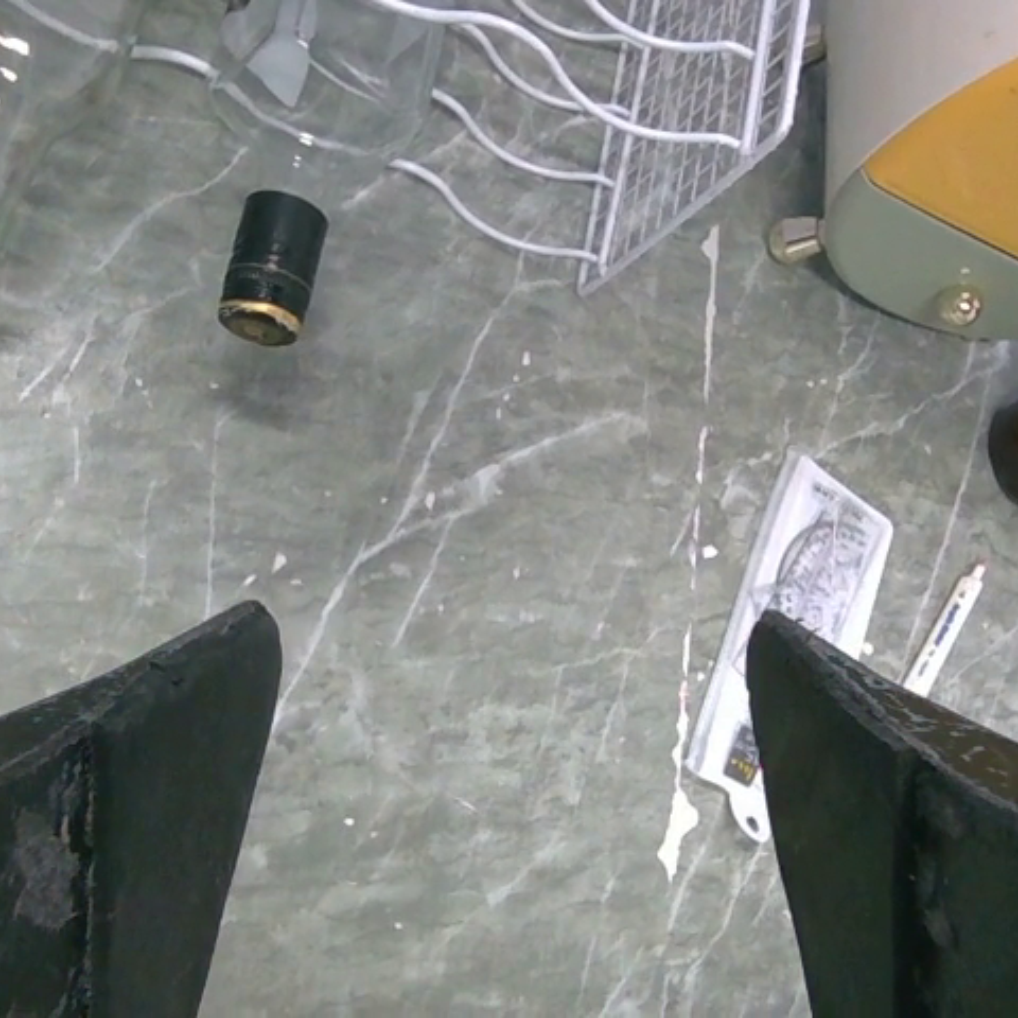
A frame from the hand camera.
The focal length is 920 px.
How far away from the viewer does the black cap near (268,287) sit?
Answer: 12.1in
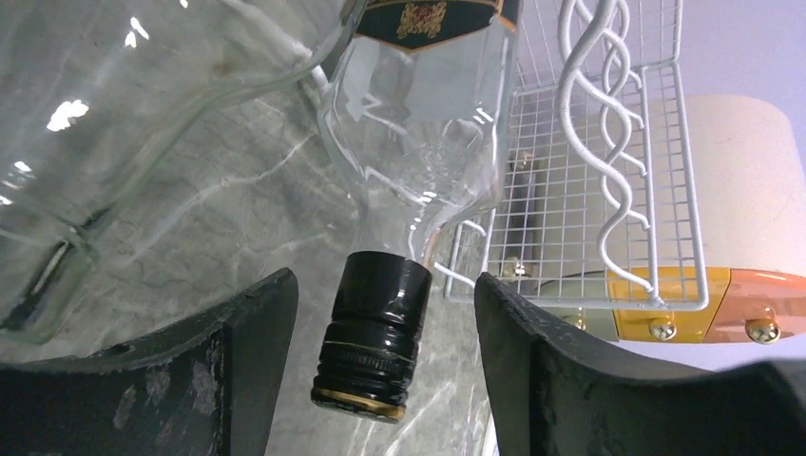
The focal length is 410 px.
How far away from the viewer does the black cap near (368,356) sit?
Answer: 4.5in
